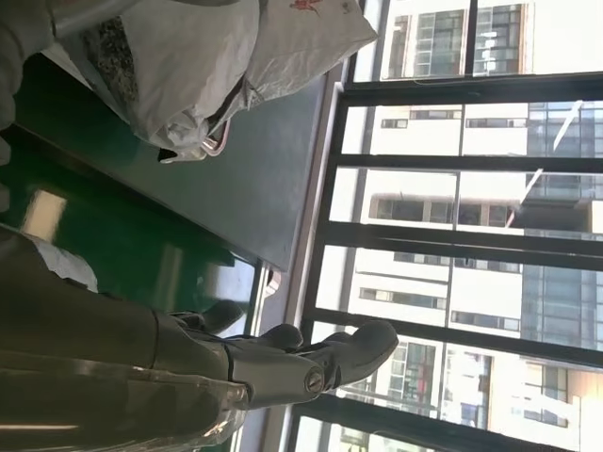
(1) Which has the lower depth value, point (348, 301) or point (520, 320)?
Solution: point (520, 320)
(2) Which has the lower depth value, point (318, 232) or point (584, 253)?
Solution: point (584, 253)
(3) Work out how far point (318, 236) is from the camera's viewpoint. In feet, please.
Solution: 9.8 ft
(4) Depth of point (481, 131) from the viewer (feet)?
Solution: 9.5 ft
